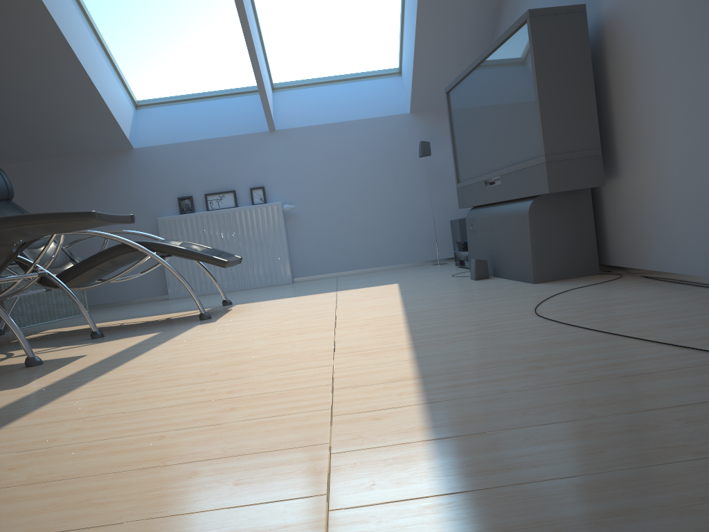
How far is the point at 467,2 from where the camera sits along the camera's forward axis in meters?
4.86

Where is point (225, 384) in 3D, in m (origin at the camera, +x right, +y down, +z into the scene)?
(-0.41, 0.38, 1.96)

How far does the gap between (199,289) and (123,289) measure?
0.78 m

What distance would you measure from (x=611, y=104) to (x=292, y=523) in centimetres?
303

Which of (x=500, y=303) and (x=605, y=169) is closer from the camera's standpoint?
(x=500, y=303)

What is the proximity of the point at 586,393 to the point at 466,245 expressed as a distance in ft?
12.2

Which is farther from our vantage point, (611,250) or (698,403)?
(611,250)

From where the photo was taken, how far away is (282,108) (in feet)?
20.1

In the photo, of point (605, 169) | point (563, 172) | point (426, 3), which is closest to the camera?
point (563, 172)

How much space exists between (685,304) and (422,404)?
1.36 metres

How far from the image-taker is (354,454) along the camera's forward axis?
3.93ft

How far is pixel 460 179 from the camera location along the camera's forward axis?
4.80m

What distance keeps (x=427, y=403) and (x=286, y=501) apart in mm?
535

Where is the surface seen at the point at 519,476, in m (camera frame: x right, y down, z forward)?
(0.27, 0.34, 1.00)

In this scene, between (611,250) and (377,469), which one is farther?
(611,250)

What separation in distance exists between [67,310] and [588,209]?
4.27 metres

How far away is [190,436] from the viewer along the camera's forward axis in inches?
57.2

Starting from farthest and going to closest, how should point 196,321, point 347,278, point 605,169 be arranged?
point 347,278 > point 196,321 > point 605,169

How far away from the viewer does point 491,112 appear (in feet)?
12.9

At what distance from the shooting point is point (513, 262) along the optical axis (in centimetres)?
376

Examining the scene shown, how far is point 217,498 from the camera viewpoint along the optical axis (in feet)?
3.52

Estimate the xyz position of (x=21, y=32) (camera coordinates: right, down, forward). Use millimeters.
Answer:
(-2485, -1742, 4577)

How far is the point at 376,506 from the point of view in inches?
37.8
